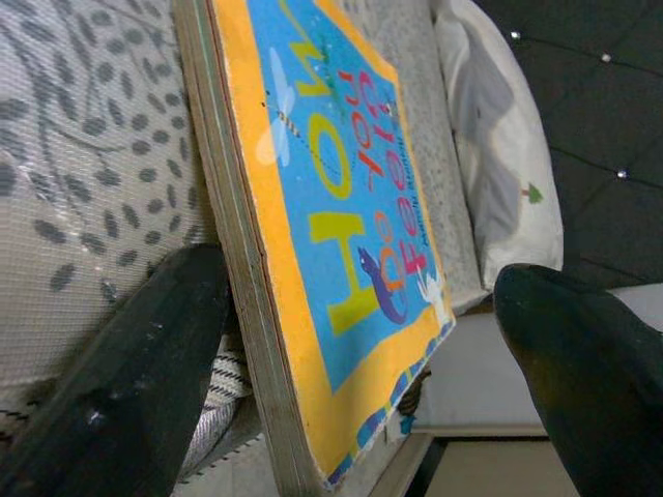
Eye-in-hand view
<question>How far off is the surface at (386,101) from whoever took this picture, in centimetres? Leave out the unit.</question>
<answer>22.2</answer>
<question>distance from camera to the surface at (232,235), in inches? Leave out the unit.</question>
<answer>3.7</answer>
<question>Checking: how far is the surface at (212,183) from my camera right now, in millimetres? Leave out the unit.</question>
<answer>95</answer>
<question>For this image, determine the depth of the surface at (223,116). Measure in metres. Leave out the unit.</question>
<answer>0.094</answer>
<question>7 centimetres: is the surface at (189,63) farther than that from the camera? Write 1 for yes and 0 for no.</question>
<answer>1</answer>
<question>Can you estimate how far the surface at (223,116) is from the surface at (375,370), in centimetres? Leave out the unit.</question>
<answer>8.7</answer>
